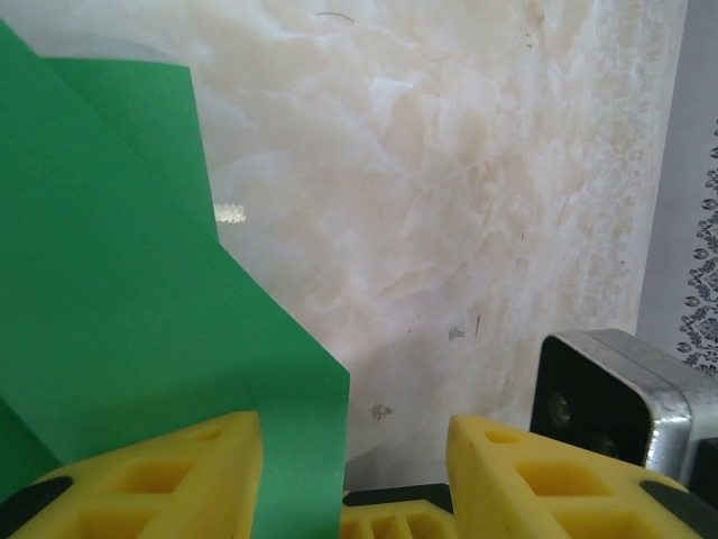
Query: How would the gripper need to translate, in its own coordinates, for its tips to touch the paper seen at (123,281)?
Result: Left 40 mm; up 38 mm; back 3 mm
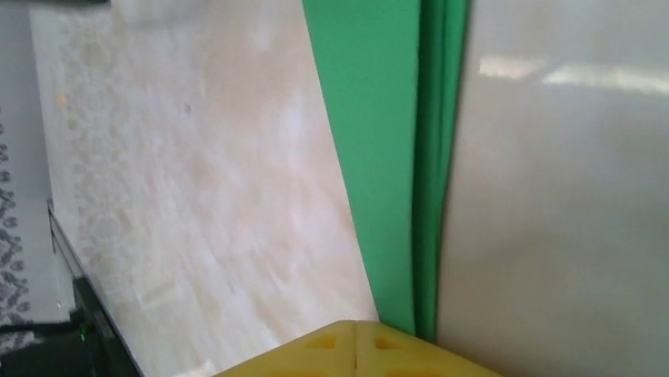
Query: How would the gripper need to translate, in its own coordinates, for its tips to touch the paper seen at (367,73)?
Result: Right 2 mm; up 54 mm; forward 14 mm
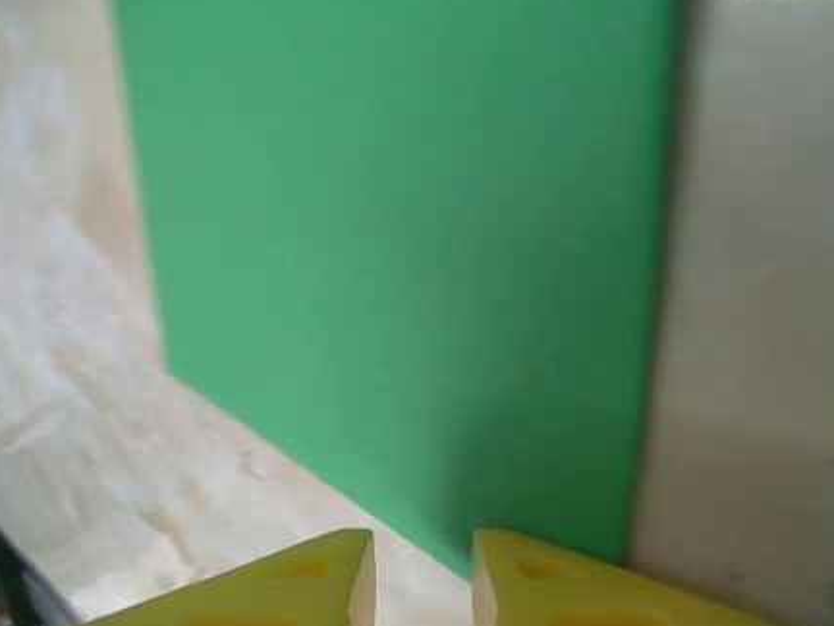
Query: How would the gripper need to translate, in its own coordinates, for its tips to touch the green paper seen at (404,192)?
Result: Left 2 mm; up 44 mm; forward 12 mm
